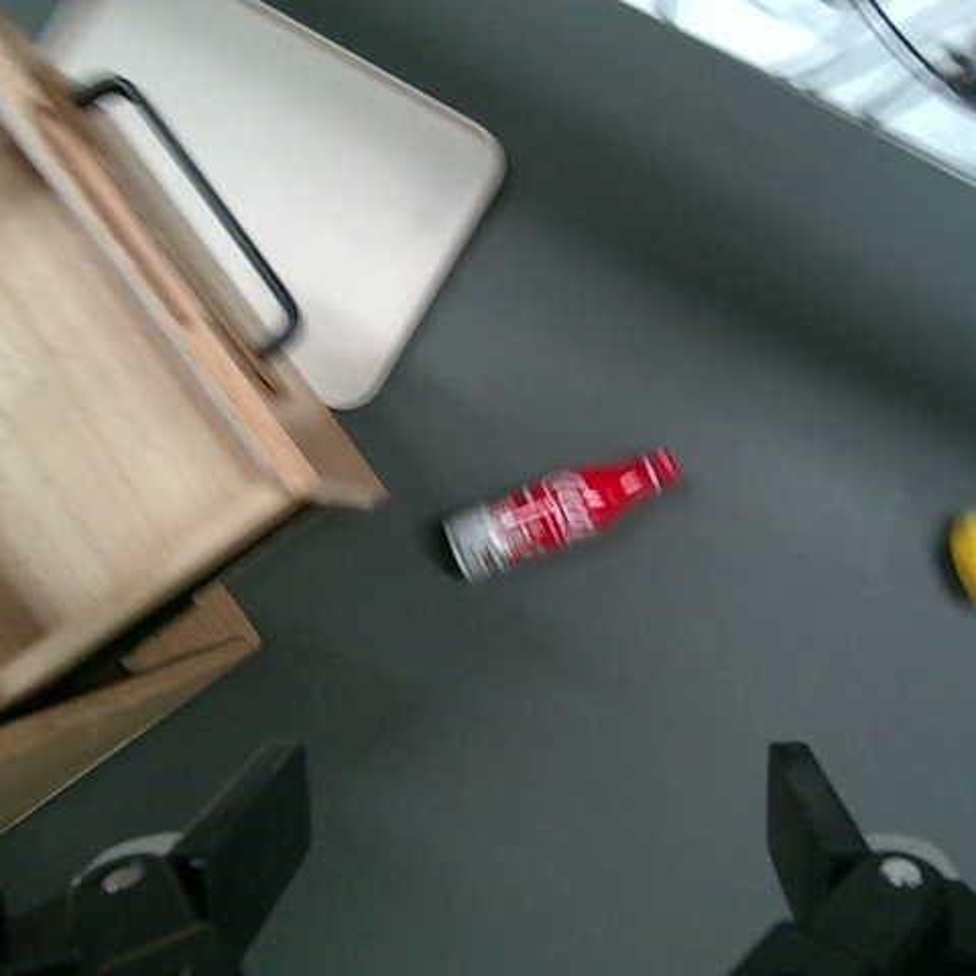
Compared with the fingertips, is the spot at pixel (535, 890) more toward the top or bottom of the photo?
The spot at pixel (535, 890) is nearer the bottom of the photo than the fingertips.

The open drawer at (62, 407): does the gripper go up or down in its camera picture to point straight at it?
That's a move up.

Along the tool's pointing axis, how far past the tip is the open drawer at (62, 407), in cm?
Approx. 25.7 cm.

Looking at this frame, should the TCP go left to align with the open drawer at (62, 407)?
yes

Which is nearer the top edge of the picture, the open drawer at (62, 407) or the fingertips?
The open drawer at (62, 407) is nearer the top of the picture than the fingertips.

